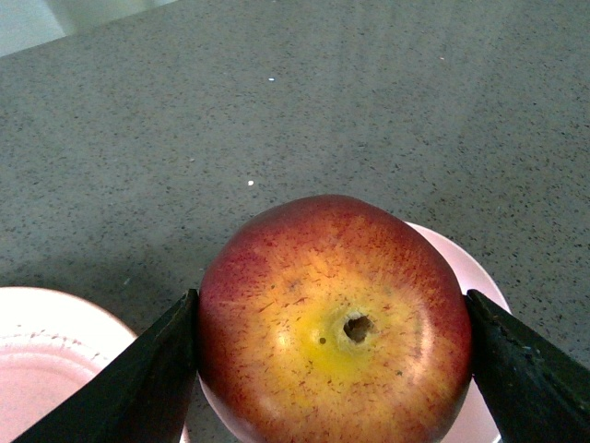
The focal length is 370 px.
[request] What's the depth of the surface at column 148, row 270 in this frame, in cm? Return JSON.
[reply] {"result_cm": 23.2}
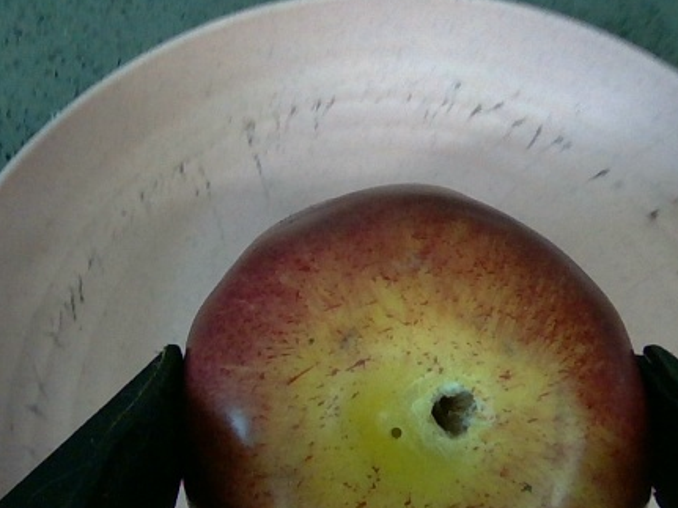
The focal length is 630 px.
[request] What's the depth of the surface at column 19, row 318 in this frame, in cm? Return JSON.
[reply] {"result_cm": 15.8}
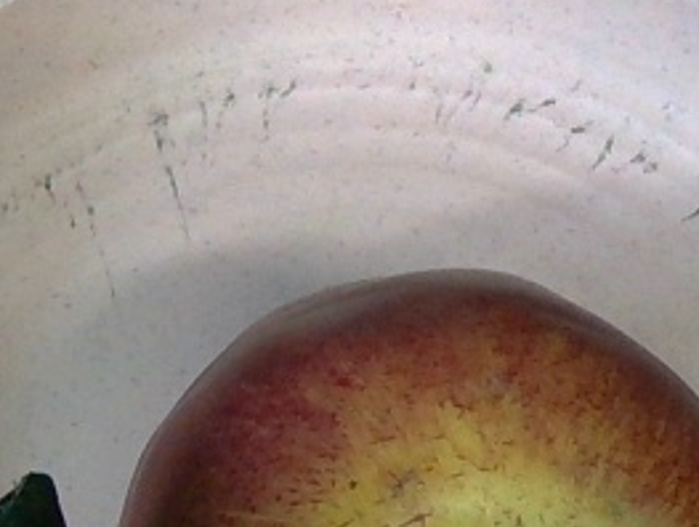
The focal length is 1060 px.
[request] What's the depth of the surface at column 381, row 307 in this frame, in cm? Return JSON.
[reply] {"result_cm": 11.3}
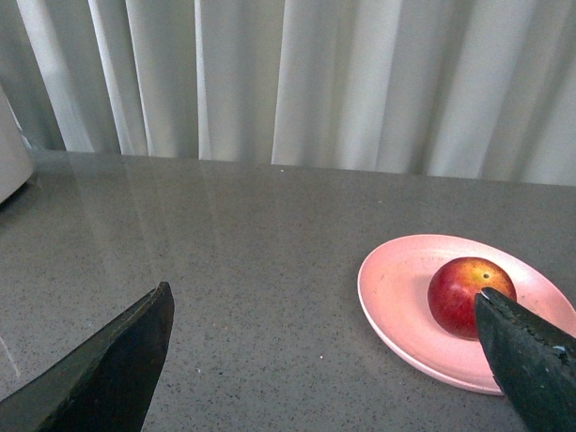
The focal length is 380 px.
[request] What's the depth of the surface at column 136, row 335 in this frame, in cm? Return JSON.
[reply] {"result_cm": 7.9}
